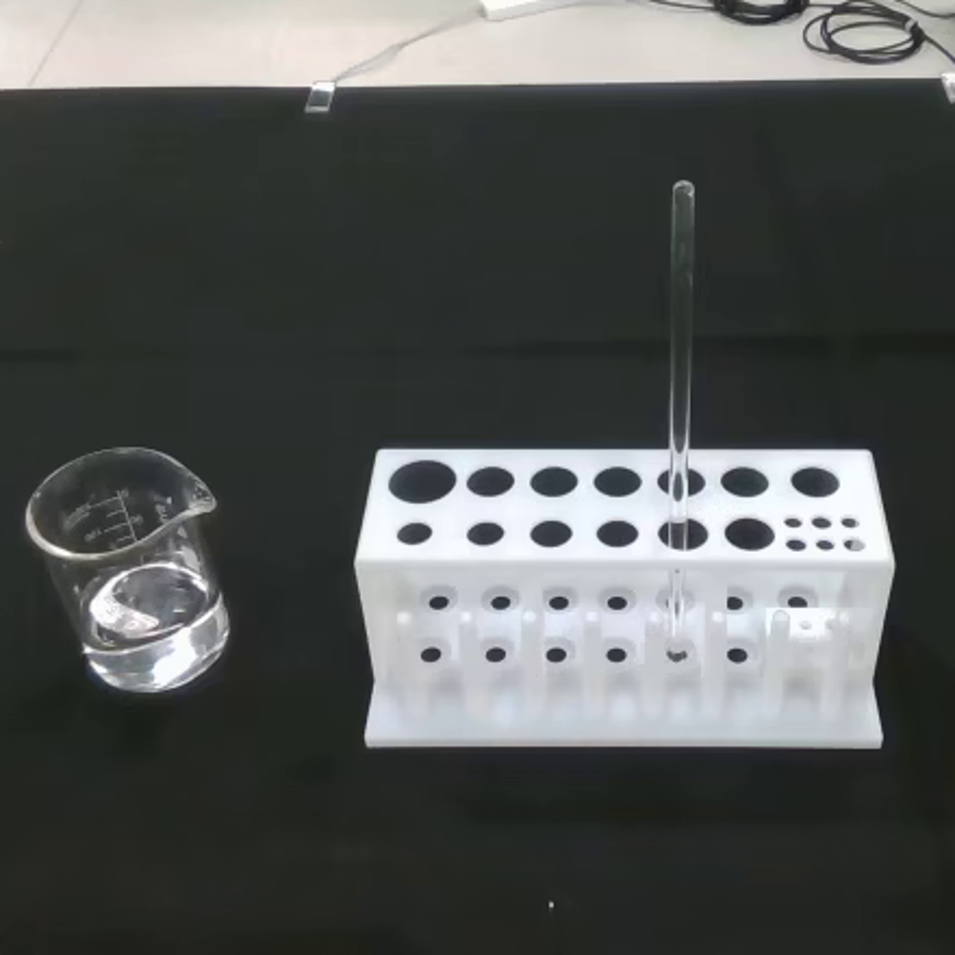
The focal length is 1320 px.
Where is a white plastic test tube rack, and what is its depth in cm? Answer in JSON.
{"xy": [511, 565], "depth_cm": 56.0}
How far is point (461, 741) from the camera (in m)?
0.592
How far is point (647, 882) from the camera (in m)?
0.544
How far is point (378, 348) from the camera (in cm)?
80.8
